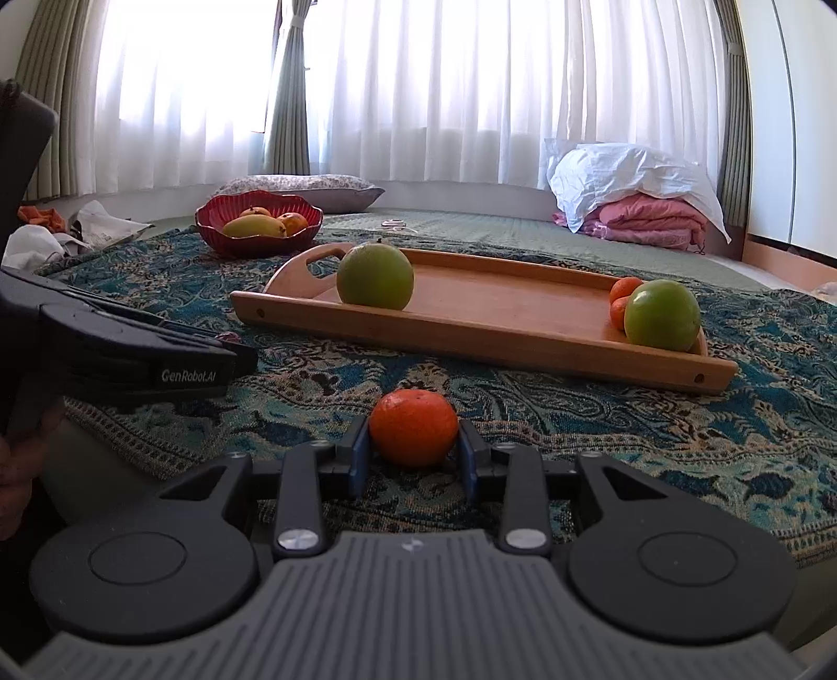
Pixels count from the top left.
Assuming they are the same real size, which would fill more of this camera's frame, the orange at column 414, row 428 or the green fruit at column 660, row 313?
the orange
If the arm carries something sideways from the orange at column 414, row 428 to the green fruit at column 660, row 313, which direction does it move across the picture, right or left?
right
If someone looks at this photo as it is, which side, left or right, should they search for the red bowl at column 222, row 208?
left
To push the red bowl at column 222, row 208 out of the shot without it ever being centred, should the camera turn left or right?
right
To guard the orange at column 414, row 428 against a sideways collision with the green fruit at column 660, row 313, on which side of the orange at column 414, row 428 should a bumper go, left or right?
right
